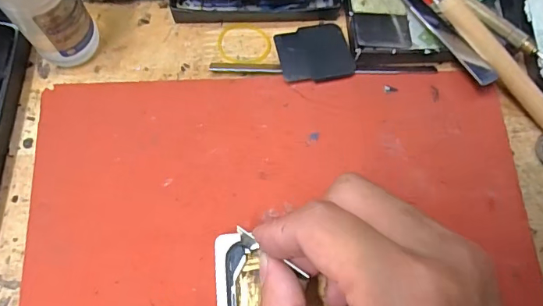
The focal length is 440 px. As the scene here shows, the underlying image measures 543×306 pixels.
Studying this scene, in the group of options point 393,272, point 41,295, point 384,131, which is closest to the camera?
point 393,272

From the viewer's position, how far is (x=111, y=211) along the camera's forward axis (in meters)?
0.22

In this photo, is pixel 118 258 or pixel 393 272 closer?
pixel 393 272

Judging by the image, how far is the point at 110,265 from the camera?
0.22m

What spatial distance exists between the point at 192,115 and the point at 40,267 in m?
0.10

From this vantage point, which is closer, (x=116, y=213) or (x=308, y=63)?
(x=116, y=213)

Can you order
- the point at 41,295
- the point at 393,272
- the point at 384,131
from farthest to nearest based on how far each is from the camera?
1. the point at 384,131
2. the point at 41,295
3. the point at 393,272

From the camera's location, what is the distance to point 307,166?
0.776ft

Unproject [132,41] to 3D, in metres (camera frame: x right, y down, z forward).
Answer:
(-0.081, -0.064, 0.257)

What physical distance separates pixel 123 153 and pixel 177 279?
0.233 ft

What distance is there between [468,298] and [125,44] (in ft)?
0.71

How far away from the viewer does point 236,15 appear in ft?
0.86

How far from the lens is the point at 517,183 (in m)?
0.24

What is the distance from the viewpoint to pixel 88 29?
0.23 metres

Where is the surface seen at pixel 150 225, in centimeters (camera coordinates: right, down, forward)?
(-6.1, 3.7, 22.5)

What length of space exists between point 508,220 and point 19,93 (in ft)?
0.89

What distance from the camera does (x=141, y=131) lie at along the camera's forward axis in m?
0.24

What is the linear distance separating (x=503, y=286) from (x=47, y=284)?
0.22 meters

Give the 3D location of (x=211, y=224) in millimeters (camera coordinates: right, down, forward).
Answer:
(-30, 36, 223)

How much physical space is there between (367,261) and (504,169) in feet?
0.46

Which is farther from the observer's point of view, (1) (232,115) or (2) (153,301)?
(1) (232,115)

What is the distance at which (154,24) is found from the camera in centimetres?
26.1

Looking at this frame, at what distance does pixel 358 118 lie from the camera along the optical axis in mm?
243
